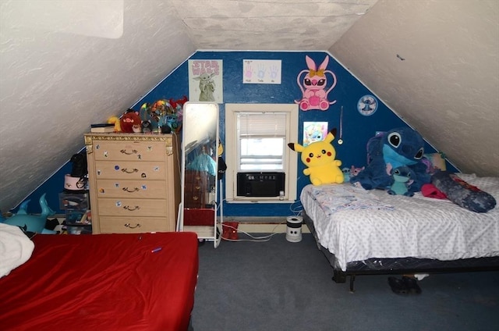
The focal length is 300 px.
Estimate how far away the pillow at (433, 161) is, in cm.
352.3
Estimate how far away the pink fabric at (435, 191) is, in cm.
295.7
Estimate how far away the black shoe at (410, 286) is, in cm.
254.3
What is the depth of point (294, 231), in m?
3.504
